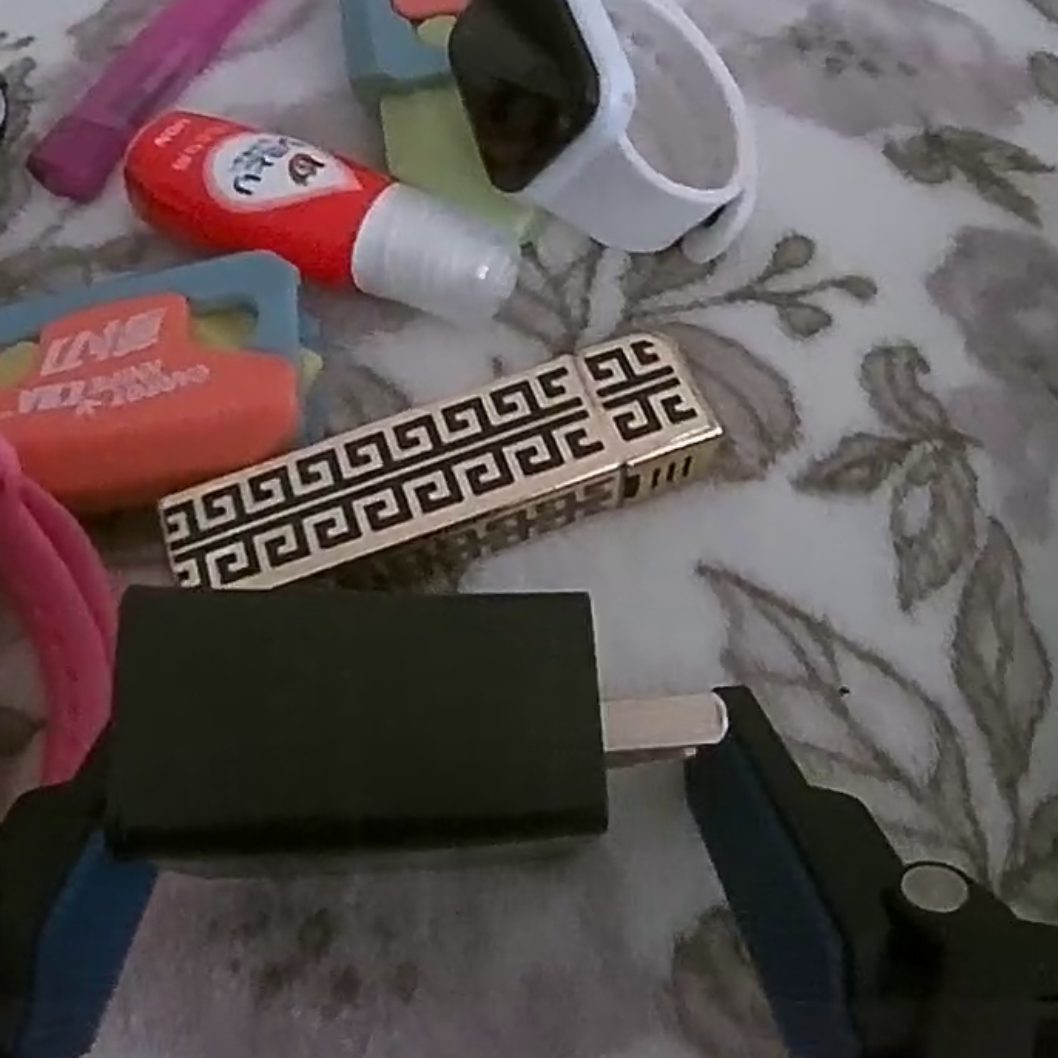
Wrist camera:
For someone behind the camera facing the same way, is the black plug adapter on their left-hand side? Yes
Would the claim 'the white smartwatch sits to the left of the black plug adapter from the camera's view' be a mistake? Yes
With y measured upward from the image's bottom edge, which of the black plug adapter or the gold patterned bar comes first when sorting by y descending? The gold patterned bar
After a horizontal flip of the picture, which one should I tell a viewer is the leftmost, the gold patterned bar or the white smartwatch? The white smartwatch
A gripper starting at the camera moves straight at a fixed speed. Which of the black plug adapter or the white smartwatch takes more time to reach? The white smartwatch
